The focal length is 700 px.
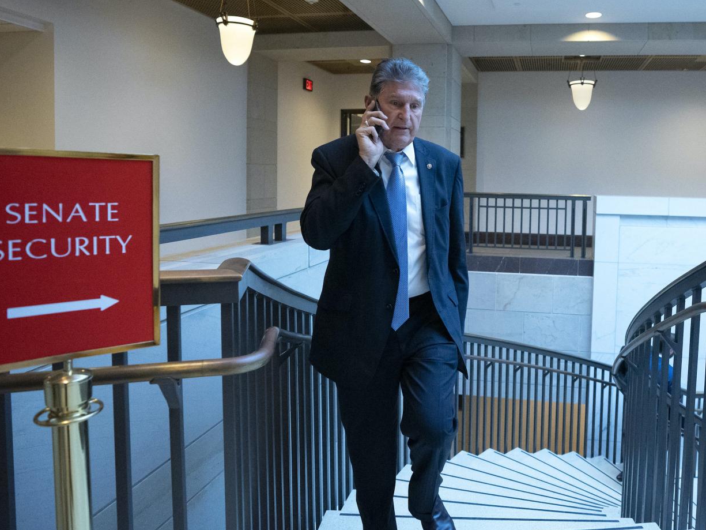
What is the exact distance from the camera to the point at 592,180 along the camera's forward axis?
534 inches

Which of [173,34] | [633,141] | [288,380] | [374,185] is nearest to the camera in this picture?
[374,185]

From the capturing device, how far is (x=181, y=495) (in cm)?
156

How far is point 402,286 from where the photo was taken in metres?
2.07

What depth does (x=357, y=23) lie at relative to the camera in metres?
9.98

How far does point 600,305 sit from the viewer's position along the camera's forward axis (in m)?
9.38

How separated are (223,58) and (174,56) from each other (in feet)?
4.49

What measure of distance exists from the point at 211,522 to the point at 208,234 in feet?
5.96

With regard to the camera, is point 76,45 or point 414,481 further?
point 76,45

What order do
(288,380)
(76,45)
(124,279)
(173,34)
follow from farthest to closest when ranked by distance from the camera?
(173,34) > (76,45) > (288,380) > (124,279)

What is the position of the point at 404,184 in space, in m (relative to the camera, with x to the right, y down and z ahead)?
(0.16, -0.24, 2.12)

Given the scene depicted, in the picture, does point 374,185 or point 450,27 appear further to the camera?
point 450,27

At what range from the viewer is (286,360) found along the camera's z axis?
2385 millimetres

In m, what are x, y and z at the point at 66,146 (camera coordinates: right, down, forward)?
(-2.72, -1.12, 6.70)

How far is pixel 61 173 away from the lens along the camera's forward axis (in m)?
1.10

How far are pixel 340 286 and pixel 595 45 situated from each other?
921cm

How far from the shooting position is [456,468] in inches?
173

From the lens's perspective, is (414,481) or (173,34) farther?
(173,34)

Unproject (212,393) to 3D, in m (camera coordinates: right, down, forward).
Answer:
(-0.62, 0.57, 3.10)

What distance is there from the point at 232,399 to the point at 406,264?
27.2 inches

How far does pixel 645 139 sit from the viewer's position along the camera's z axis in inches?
523

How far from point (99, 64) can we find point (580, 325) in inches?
272

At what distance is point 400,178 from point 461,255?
1.09 feet
